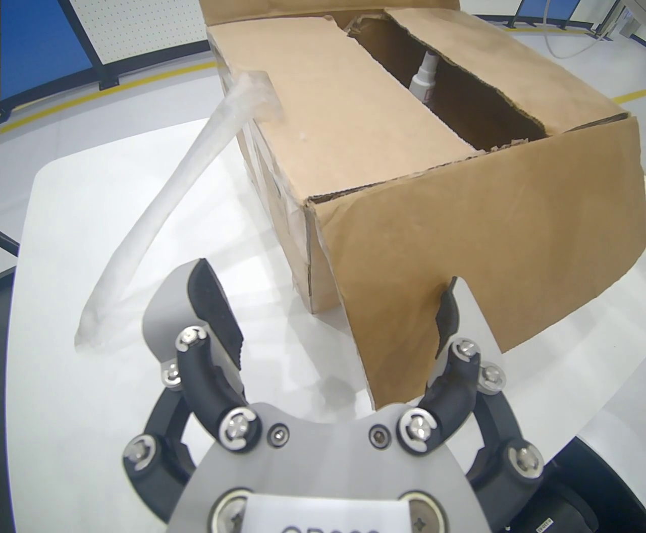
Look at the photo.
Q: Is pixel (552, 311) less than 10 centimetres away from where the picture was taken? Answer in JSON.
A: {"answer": false}
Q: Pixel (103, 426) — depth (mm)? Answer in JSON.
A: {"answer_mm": 190}
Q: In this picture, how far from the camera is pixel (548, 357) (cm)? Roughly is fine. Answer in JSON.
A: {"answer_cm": 22}
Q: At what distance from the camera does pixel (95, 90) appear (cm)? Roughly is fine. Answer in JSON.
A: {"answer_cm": 150}
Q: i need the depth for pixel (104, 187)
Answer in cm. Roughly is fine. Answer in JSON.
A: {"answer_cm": 31}
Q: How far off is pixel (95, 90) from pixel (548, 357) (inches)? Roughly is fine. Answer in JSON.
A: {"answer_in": 101}
